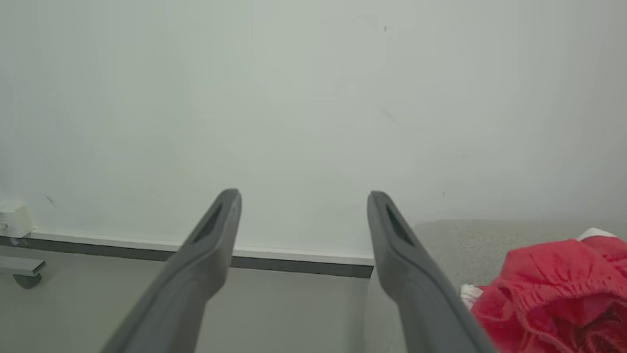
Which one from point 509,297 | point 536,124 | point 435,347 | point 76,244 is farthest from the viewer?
point 76,244

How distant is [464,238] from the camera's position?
421 millimetres

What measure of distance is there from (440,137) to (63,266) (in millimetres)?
1029

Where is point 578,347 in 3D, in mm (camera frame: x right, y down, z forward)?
(193, 125, 227)

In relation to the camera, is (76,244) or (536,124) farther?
(76,244)

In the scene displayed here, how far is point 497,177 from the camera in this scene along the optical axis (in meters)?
0.661

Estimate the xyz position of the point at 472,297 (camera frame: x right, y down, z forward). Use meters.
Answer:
(0.159, 0.121, 0.321)

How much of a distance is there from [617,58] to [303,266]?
29.82 inches

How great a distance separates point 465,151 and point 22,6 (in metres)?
0.959

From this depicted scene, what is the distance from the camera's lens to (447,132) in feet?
2.086

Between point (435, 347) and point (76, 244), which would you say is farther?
point (76, 244)

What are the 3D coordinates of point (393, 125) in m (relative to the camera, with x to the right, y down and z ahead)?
(0.157, -0.103, 0.645)

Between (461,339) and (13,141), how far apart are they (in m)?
1.075

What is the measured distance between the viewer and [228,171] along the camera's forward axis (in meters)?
0.739

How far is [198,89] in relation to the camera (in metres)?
0.666

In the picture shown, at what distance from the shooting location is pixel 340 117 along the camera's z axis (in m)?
0.652

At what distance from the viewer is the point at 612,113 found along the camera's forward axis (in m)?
0.574

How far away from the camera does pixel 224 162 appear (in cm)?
73.1

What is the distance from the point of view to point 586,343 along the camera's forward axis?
0.227m

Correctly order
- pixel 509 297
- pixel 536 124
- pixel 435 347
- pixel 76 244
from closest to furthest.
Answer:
pixel 435 347 → pixel 509 297 → pixel 536 124 → pixel 76 244

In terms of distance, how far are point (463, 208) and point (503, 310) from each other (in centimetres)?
45.0

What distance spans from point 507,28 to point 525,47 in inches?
1.85

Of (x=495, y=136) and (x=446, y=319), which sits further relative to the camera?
(x=495, y=136)
